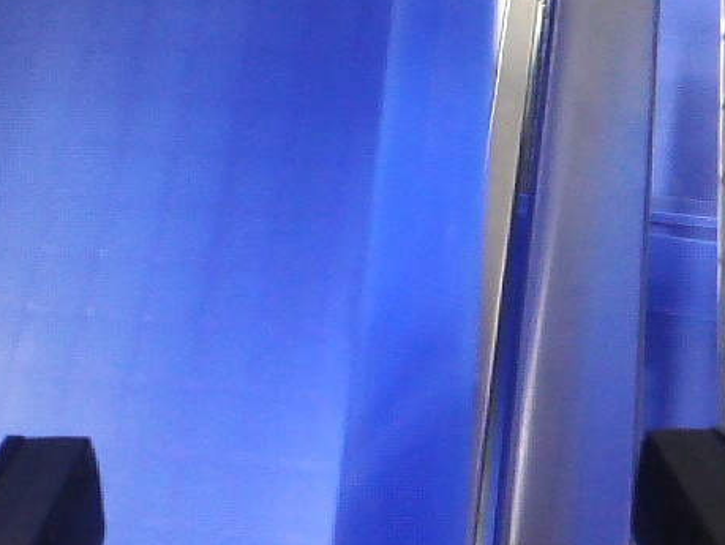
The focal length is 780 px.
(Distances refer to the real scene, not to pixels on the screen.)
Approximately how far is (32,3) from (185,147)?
9.2 cm

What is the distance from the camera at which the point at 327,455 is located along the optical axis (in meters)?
0.25

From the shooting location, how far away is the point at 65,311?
10.69 inches

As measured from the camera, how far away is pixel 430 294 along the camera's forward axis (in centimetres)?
16.1

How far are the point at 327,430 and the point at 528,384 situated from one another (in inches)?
2.62

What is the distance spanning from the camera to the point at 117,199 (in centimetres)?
28.5

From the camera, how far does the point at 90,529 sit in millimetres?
110

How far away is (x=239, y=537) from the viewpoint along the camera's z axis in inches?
9.68

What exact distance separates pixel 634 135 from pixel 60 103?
8.24 inches

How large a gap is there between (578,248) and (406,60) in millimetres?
103

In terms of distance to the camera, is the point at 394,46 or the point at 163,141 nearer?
the point at 394,46

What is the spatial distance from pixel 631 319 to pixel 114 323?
170 millimetres

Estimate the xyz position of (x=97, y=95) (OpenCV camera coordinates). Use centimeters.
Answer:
(-10.1, -6.8, 30.0)

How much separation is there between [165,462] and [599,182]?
0.17 meters

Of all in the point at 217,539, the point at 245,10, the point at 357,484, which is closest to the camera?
the point at 357,484

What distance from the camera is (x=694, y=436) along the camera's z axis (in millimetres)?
105

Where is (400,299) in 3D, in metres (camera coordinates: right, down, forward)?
(0.008, 0.005, 0.161)

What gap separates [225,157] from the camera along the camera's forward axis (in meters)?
0.29

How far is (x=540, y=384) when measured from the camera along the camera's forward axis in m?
0.24

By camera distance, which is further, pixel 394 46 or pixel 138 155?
pixel 138 155

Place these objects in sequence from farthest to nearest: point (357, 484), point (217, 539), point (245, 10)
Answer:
point (245, 10)
point (217, 539)
point (357, 484)

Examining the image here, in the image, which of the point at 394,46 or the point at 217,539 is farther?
the point at 217,539

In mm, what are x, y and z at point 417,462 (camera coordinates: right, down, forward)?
(11, 36, 149)
